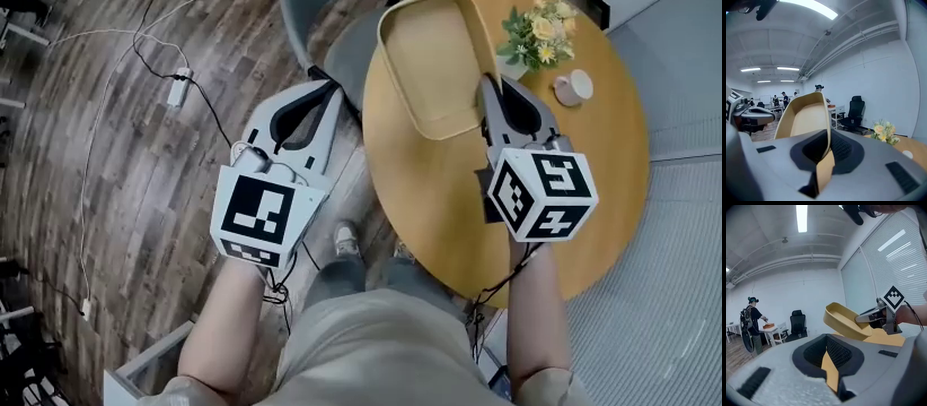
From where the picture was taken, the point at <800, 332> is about 1.6m away.
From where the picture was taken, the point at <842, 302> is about 2.2m away.
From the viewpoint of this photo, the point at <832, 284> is 2.1m away.
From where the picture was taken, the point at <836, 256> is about 1.7m away.
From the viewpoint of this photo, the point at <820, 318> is 2.1m away.
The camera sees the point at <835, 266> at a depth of 2.2m.
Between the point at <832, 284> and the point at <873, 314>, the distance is 2.1m.
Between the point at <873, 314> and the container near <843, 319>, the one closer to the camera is the point at <873, 314>.
